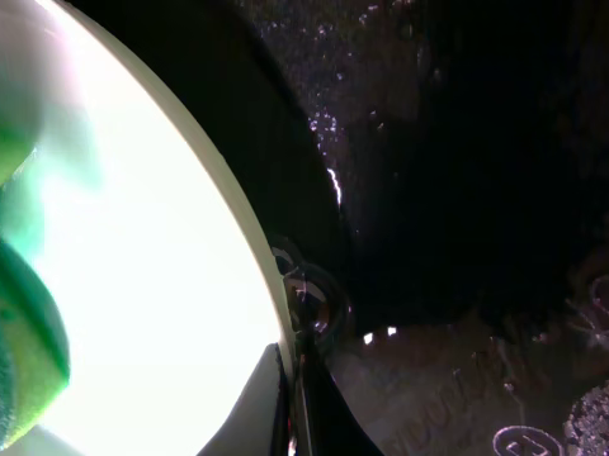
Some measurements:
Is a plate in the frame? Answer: yep
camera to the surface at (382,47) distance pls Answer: about 70 mm
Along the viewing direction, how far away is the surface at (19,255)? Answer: about 120 mm
